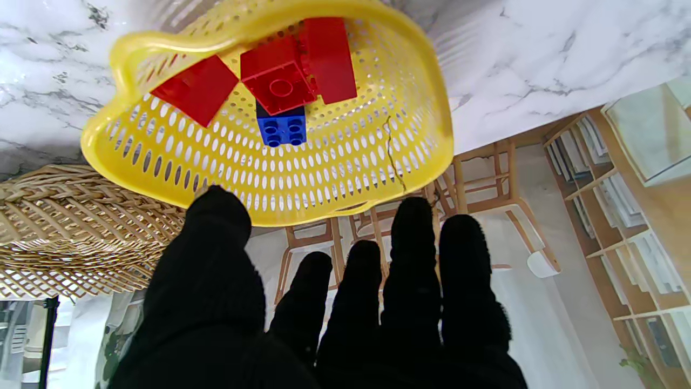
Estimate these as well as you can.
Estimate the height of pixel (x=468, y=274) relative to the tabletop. Its height is 140 mm.
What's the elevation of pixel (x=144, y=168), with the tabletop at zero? It's 59 mm up.
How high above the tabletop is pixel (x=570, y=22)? Its height is 0 mm.
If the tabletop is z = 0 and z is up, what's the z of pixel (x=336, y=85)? Its height is 33 mm.
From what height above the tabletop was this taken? It's 148 mm up.
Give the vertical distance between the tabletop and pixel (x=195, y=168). It's 45 mm up.
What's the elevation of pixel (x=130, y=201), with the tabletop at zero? It's 39 mm up.
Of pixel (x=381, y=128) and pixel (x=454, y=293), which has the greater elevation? It's pixel (x=454, y=293).
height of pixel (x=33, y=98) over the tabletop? Its height is 0 mm.
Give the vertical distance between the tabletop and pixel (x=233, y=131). It's 16 mm up.
